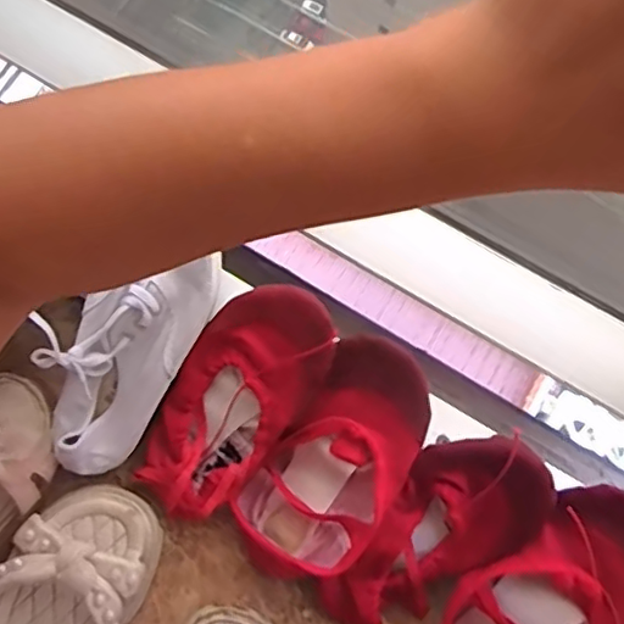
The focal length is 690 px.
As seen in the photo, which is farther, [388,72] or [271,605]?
[271,605]

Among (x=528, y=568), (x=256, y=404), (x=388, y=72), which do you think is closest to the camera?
(x=388, y=72)

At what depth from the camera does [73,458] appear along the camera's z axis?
0.444 m

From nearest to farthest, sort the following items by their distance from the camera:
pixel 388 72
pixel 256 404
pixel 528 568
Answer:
1. pixel 388 72
2. pixel 528 568
3. pixel 256 404

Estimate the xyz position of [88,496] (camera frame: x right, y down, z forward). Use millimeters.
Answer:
(-146, 120, 451)

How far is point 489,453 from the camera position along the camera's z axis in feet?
1.310

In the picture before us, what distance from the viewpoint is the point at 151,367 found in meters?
0.443

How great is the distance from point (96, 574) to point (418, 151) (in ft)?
1.093

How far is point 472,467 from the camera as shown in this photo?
16.09 inches

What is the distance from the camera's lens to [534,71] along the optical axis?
0.172 metres

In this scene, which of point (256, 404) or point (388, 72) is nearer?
point (388, 72)

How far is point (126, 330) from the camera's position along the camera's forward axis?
1.431 feet

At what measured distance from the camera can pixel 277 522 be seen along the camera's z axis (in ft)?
1.515

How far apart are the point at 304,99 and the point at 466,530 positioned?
0.310 meters

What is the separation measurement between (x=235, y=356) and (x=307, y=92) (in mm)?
258

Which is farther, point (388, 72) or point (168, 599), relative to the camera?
point (168, 599)

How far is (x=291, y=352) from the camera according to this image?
0.431m

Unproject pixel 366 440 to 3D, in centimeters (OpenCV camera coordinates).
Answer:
(3.3, 7.9, 42.7)

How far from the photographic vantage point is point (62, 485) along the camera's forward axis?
1.520 feet

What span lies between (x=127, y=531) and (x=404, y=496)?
17.9 cm

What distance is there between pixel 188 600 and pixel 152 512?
61 millimetres

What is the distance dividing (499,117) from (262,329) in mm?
269

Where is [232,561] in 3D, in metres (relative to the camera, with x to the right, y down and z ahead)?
(-0.053, 0.165, 0.461)
